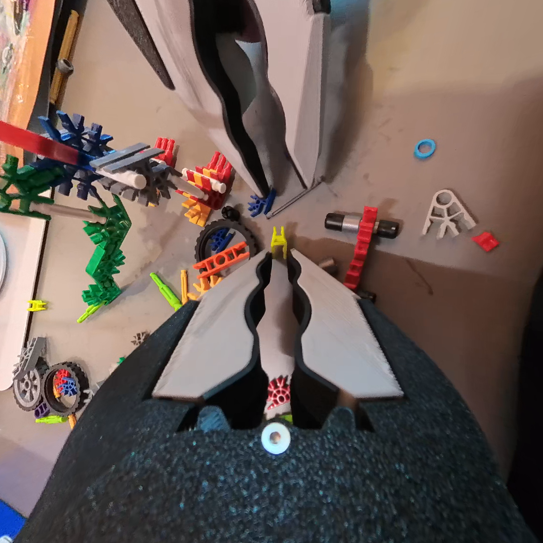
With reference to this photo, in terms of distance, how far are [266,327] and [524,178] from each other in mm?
151

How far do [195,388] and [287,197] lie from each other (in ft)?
0.409

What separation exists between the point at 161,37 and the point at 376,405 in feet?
0.518

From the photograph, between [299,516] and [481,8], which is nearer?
[299,516]

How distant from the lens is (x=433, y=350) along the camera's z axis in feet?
0.397

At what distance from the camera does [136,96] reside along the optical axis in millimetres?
216

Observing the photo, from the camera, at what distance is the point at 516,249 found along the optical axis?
0.112 meters

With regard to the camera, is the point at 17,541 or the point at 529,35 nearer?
the point at 17,541

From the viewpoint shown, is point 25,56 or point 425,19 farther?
point 25,56

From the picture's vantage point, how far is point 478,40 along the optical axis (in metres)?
0.126

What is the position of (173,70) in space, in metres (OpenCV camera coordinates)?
(-0.044, -0.090, 0.117)

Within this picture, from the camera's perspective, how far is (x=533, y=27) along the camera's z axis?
0.386 feet

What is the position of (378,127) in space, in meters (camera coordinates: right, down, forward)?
(0.061, -0.081, 0.141)

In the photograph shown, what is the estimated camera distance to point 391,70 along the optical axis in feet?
0.462

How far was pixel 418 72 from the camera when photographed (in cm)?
13.5

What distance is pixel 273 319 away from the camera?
15.4 centimetres

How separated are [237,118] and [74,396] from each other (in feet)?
0.825
